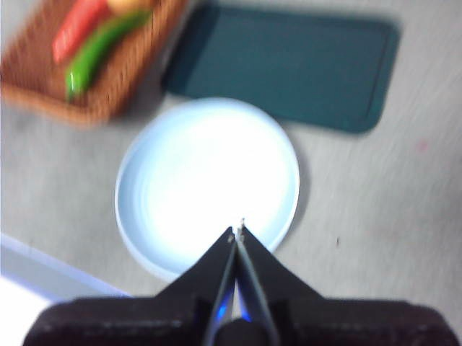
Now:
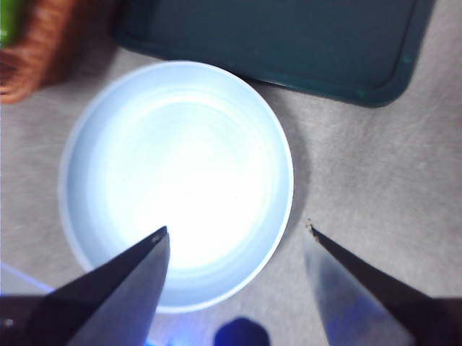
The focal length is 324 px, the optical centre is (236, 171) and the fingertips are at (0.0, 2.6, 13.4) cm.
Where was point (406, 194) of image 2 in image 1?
[382, 194]
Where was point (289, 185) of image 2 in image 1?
[296, 187]
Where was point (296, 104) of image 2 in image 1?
[300, 132]
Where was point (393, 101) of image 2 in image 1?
[369, 131]
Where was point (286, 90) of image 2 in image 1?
[293, 122]
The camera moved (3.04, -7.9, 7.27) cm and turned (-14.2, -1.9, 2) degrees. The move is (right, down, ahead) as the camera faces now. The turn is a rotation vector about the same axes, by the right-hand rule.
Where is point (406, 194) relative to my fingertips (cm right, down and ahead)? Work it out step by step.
Match in image 1: (382, 194)
Lens distortion: small
Without the rotation = (382, 194) rotated by (14.2, 1.9, -2) degrees = (397, 107)
Parallax in y = 107 - 194 = -87 px
Pixels from centre = 107 - 171 = -64 px
Depth = (focal length · move down - pixels from centre · move ahead) / parallax = (324 · (-7.9) - (-64) · 7.27) / (-87) = (-2559.6 - (-465.28)) / (-87) = -2094.32 / (-87) = 24.1 cm
Right of the camera = (x - centre x) · depth / focal length = (406 - 236) · 24.1 / 324 = 12.6 cm
Down from the camera = (y - centre y) · depth / focal length = (194 - 171) · 24.1 / 324 = 1.7 cm
Offset = (right, down, depth) - fingertips = (12.6, 1.7, 24.1) - (0.0, 2.6, 13.4) = (12.6, -0.9, 10.7) cm
Between the fingers? no
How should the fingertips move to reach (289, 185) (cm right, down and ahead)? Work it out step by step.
Match in image 1: (296, 187)
Lens distortion: small
Without the rotation = (296, 187) rotated by (14.2, 1.9, -2) degrees = (308, 103)
Parallax in y = 103 - 185 = -82 px
Pixels from centre = 103 - 171 = -68 px
Depth = (focal length · move down - pixels from centre · move ahead) / parallax = (324 · (-7.9) - (-68) · 7.27) / (-82) = (-2559.6 - (-494.36)) / (-82) = -2065.24 / (-82) = 25.2 cm
Right of the camera = (x - centre x) · depth / focal length = (289 - 236) · 25.2 / 324 = 4.1 cm
Down from the camera = (y - centre y) · depth / focal length = (185 - 171) · 25.2 / 324 = 1.1 cm
Offset = (right, down, depth) - fingertips = (4.1, 1.1, 25.2) - (0.0, 2.6, 13.4) = (4.1, -1.5, 11.8) cm
Between the fingers? no
